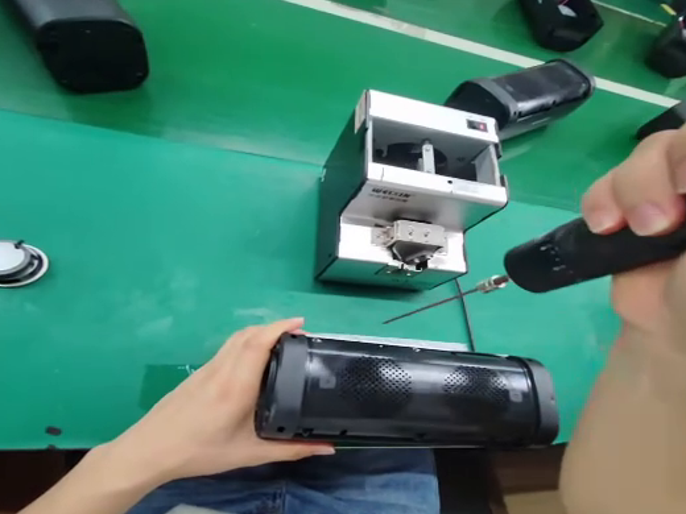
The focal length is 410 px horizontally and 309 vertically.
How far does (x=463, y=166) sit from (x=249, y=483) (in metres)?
0.489

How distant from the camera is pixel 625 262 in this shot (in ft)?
0.544

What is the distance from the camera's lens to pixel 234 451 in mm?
265

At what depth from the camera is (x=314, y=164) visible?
0.501m

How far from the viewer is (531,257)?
0.632ft

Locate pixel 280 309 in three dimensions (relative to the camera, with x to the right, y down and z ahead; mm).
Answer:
(-60, 67, 390)

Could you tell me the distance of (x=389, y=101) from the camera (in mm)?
363

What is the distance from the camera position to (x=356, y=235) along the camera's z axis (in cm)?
36.6

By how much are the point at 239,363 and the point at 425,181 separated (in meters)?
0.230

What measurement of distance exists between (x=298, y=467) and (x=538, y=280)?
0.421 metres

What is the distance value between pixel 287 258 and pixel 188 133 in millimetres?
225

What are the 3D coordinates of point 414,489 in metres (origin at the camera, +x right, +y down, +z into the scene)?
(0.087, 0.374, 0.467)

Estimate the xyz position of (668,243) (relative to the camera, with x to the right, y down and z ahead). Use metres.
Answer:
(0.118, -0.006, 0.153)

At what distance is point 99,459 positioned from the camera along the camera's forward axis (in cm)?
25.7

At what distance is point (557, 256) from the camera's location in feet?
0.593

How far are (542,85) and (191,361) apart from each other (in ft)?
2.027

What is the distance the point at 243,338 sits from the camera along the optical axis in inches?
11.77

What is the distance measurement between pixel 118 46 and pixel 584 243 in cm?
48.3
